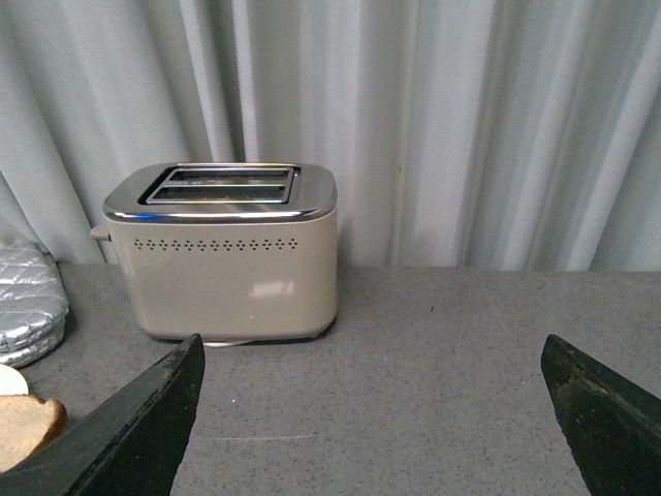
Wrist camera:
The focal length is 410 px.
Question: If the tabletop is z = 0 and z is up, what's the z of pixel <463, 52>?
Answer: approximately 31.4 cm

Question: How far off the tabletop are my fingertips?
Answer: approximately 28.1 cm

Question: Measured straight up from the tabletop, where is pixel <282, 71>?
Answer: approximately 28.8 cm

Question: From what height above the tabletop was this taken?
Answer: approximately 35.0 cm

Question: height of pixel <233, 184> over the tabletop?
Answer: approximately 18.5 cm

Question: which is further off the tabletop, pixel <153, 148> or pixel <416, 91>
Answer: pixel <416, 91>

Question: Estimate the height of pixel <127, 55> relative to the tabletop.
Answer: approximately 31.3 cm

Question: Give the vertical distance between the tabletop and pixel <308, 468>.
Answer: approximately 0.0 cm

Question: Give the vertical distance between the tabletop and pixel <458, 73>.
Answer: approximately 28.9 cm

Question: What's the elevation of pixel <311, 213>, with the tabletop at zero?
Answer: approximately 17.8 cm

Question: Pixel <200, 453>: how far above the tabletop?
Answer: approximately 0.0 cm

